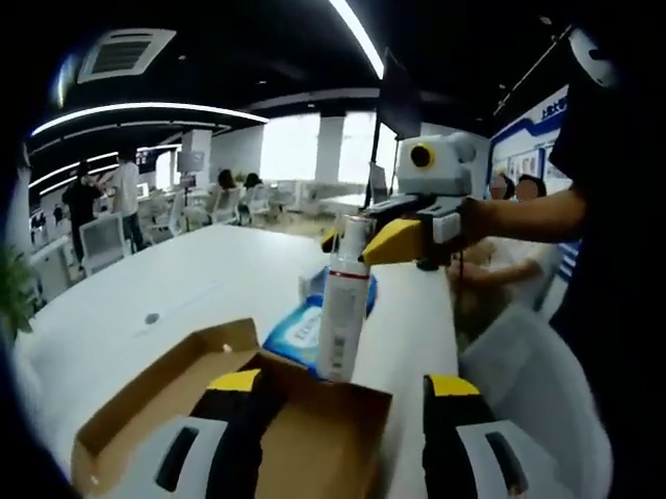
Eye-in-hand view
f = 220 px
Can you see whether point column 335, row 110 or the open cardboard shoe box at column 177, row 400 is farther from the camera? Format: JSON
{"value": "point column 335, row 110"}

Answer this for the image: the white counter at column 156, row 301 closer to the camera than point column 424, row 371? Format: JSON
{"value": false}

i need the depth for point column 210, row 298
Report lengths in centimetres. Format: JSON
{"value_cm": 45.1}

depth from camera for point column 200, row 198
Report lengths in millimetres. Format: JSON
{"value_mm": 2882}

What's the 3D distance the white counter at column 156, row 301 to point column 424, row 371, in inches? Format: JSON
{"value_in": 24.1}

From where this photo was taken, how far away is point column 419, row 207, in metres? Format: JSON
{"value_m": 0.209}

